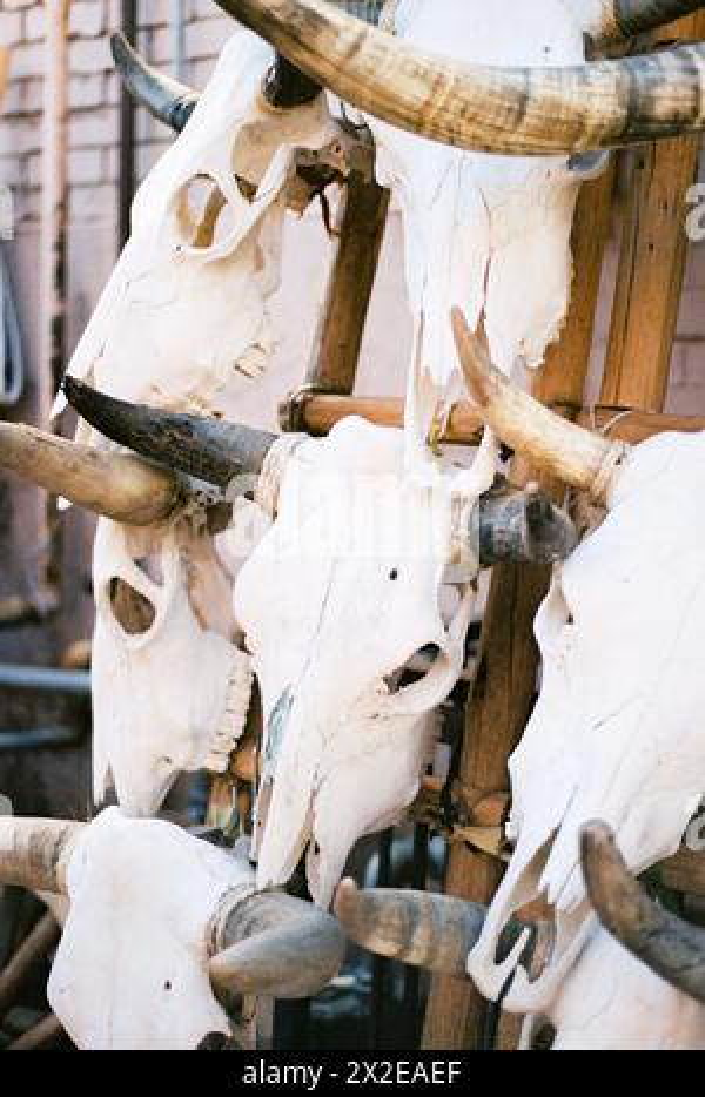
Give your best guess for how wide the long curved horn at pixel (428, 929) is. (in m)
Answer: 0.07
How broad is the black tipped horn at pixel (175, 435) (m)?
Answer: 0.05
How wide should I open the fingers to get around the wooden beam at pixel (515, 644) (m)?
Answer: 0.06
